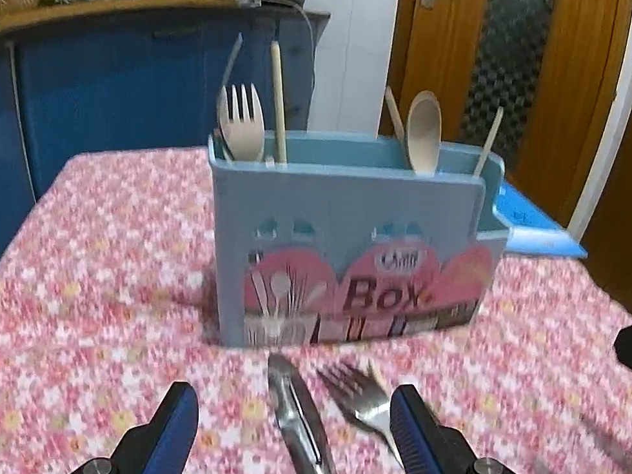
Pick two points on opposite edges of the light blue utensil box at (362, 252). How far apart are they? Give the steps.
Real span ≈ 12.8 cm
Opposite edges: (354, 135), (368, 340)
Span in pixels = √((368 - 354)² + (340 - 135)²) = 205 px
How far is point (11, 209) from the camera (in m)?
0.451
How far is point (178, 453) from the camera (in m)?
0.094
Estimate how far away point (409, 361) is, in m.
0.233
